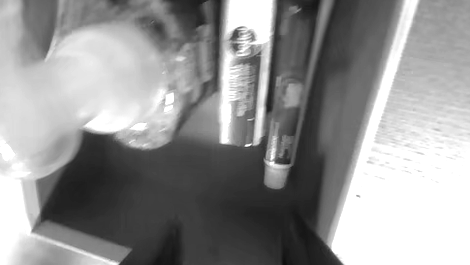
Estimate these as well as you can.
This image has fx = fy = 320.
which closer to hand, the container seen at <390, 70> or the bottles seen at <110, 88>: the bottles
